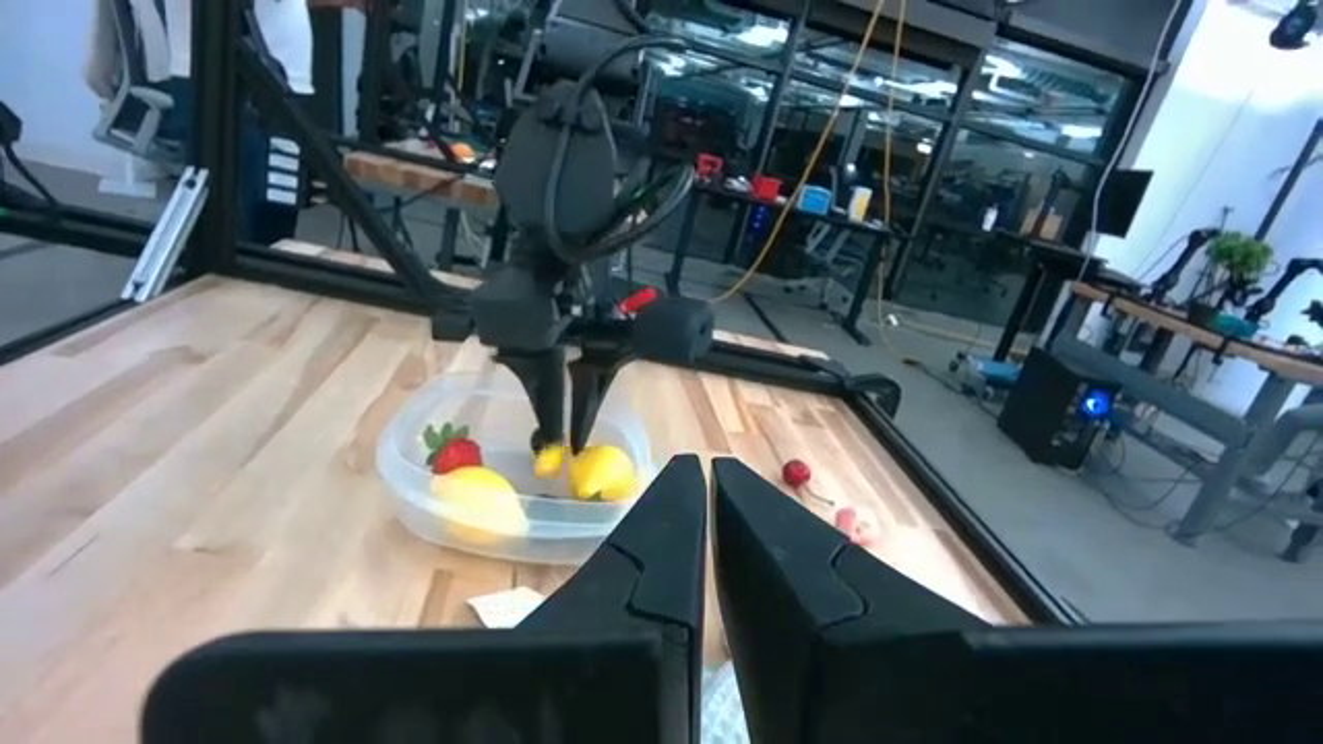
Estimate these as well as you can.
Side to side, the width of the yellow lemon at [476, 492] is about 4.1 centimetres.
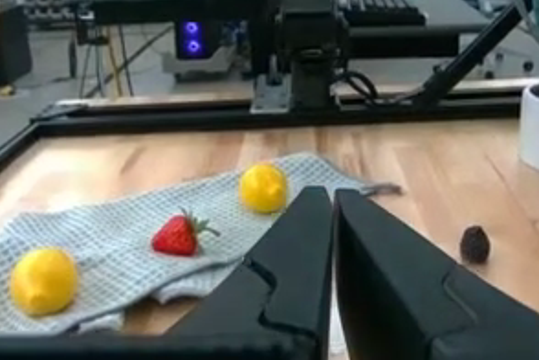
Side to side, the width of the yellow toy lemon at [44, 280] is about 4.5 centimetres.
